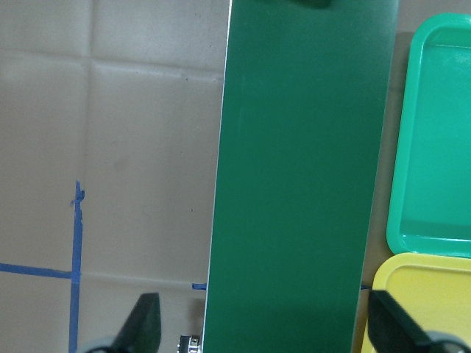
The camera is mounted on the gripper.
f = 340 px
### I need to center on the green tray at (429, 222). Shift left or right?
Right.

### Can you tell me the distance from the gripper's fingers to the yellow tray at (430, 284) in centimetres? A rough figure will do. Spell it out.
Thirty-three centimetres.

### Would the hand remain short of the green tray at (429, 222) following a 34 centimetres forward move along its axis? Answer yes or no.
No.

